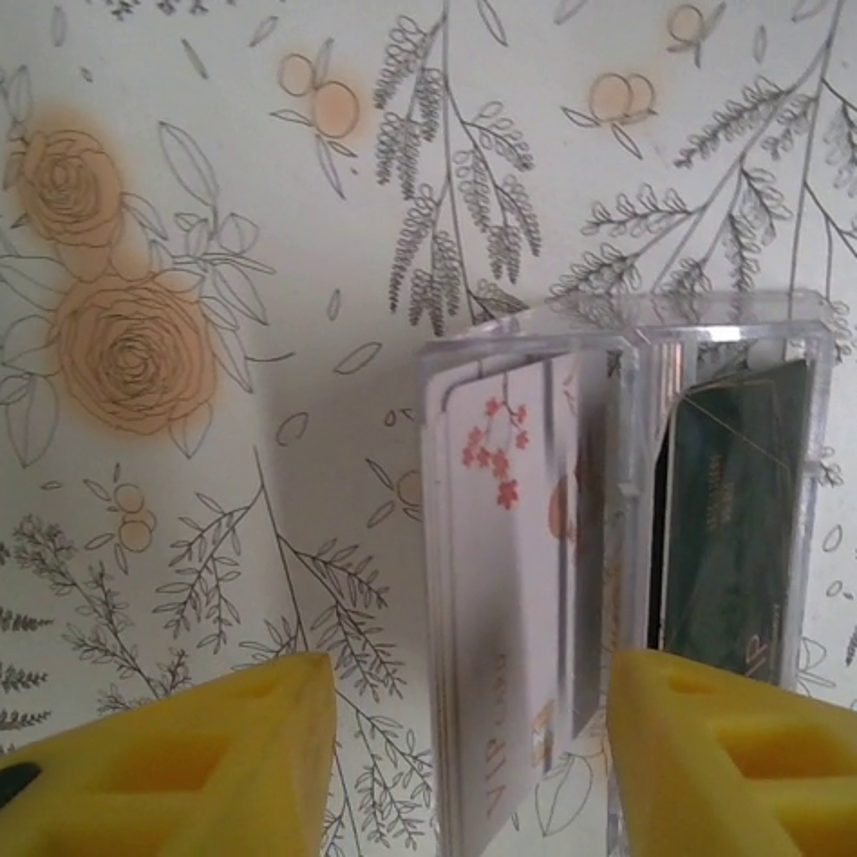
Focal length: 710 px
> The pale credit card at (507, 570) vs the dark green credit card at (743, 512), closer to tool tip?
Pretty sure it's the pale credit card.
